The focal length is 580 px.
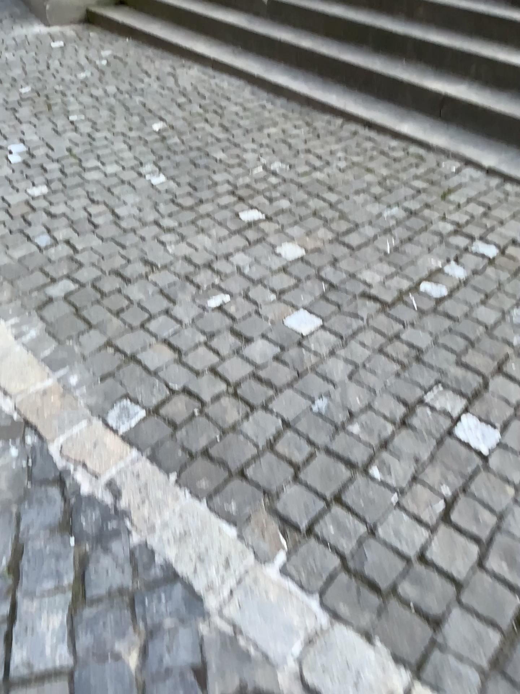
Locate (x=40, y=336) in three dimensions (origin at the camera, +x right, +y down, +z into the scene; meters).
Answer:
(-0.75, -0.01, 1.98)

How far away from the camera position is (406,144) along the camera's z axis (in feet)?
10.5

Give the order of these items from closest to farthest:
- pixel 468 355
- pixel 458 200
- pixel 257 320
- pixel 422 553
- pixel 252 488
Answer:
pixel 422 553, pixel 252 488, pixel 468 355, pixel 257 320, pixel 458 200

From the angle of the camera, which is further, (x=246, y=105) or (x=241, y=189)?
(x=246, y=105)

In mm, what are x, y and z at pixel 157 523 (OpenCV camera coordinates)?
(-250, 451, 1413)

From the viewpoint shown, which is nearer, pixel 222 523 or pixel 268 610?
pixel 268 610

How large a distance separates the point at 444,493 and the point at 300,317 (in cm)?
79

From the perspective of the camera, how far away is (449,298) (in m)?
2.11

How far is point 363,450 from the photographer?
1.57 meters

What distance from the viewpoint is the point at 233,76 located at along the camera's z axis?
4254 mm

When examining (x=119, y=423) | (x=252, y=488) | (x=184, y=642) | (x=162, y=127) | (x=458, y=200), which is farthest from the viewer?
(x=162, y=127)

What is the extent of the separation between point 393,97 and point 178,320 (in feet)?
7.76

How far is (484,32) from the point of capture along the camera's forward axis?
3.52 metres

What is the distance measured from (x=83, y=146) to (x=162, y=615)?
107 inches

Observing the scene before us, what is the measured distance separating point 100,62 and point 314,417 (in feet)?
13.2

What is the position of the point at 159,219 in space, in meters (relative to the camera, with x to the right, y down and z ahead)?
(-0.44, -0.54, 2.57)

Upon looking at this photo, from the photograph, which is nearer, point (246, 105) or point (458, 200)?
point (458, 200)

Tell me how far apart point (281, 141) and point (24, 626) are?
9.08 feet

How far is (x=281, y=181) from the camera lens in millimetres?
2867

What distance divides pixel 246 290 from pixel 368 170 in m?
1.22

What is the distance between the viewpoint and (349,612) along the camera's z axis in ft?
4.08

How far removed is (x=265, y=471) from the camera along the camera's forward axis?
1517 millimetres

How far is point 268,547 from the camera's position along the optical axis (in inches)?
53.3
